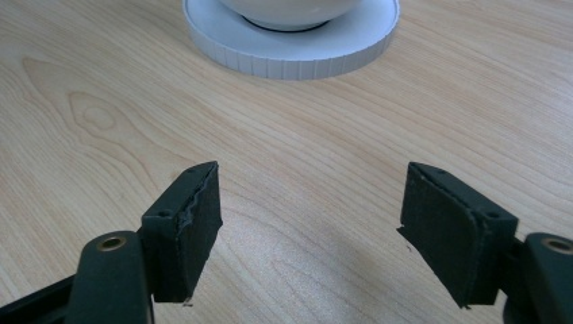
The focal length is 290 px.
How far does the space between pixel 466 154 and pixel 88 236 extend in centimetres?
19.5

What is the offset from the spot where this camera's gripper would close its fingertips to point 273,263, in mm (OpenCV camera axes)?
(-14, 37, 13)

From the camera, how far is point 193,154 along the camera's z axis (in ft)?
0.52

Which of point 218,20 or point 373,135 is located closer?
point 373,135

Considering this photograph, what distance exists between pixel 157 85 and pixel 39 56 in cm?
9.1

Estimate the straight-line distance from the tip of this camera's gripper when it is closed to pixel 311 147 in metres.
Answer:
0.05

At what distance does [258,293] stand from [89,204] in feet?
0.30

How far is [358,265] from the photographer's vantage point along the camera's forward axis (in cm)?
12.6

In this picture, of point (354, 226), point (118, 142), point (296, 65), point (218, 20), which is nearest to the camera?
point (354, 226)

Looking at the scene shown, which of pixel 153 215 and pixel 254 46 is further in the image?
pixel 254 46

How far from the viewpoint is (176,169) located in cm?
15.2

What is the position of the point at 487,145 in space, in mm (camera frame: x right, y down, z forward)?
(115, -9, 166)

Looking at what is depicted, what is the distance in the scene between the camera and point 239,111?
0.18 metres

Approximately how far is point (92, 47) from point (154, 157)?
117 mm

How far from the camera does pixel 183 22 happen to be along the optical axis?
230mm

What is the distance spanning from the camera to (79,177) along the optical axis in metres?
0.15

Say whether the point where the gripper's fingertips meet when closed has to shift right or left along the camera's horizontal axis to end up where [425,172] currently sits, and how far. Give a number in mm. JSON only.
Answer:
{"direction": "right", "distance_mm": 33}

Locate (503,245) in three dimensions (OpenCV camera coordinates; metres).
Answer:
(0.049, 0.019, 0.066)

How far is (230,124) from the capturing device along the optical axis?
0.558ft

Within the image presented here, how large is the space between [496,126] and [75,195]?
0.767ft

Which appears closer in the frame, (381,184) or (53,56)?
(381,184)

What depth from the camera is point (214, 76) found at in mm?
194

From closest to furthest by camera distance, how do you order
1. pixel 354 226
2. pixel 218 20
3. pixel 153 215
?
pixel 153 215, pixel 354 226, pixel 218 20

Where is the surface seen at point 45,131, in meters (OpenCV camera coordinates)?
(-0.135, -0.017, 0.163)

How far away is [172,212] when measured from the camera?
6.5cm

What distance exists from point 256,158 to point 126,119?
82mm

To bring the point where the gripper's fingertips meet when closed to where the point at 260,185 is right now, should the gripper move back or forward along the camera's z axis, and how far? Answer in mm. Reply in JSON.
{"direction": "forward", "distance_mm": 35}
